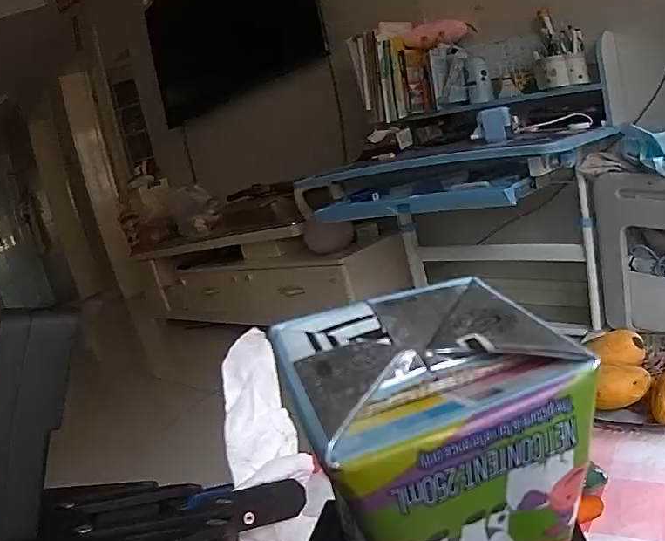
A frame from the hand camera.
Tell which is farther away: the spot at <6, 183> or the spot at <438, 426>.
spot at <6, 183>
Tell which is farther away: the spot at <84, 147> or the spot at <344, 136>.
spot at <84, 147>
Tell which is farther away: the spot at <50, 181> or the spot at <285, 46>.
spot at <50, 181>
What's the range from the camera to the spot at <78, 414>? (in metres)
2.09
